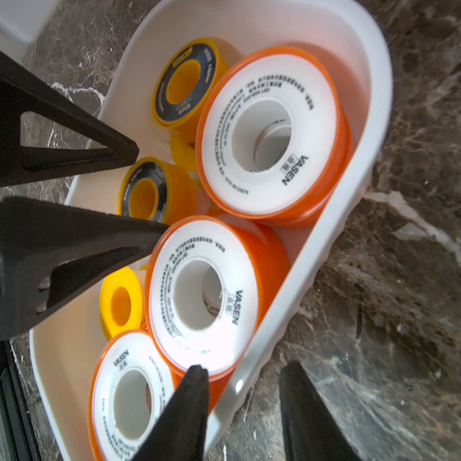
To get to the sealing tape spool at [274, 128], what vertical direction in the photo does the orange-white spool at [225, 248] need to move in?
up
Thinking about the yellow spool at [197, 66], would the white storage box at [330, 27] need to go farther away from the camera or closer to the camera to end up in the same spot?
farther
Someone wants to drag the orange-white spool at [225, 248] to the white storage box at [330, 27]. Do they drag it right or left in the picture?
right
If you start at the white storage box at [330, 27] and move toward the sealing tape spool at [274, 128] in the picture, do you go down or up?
down
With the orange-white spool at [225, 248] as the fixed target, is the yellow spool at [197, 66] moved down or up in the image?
down
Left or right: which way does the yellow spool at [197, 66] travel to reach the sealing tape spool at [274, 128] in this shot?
right
